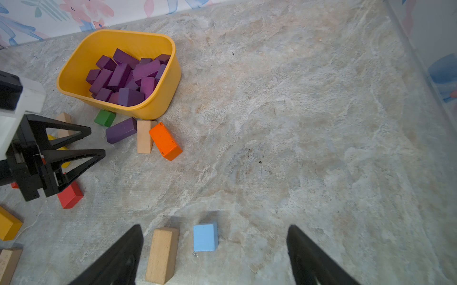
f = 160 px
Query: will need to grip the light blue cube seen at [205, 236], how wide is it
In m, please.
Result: 0.036 m.
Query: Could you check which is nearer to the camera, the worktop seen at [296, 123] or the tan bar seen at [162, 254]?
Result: The tan bar.
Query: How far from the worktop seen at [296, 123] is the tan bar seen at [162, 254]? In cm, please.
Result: 30.9 cm.
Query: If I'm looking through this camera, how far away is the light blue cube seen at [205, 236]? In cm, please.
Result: 24.0 cm.
